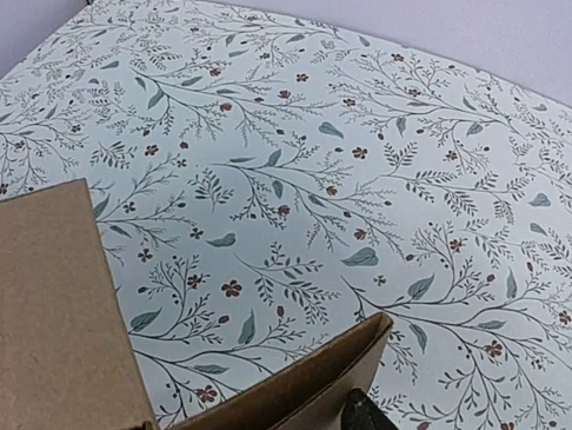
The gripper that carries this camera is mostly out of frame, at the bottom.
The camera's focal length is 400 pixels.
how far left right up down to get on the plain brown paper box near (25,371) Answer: Left by 49 mm, then up by 20 mm
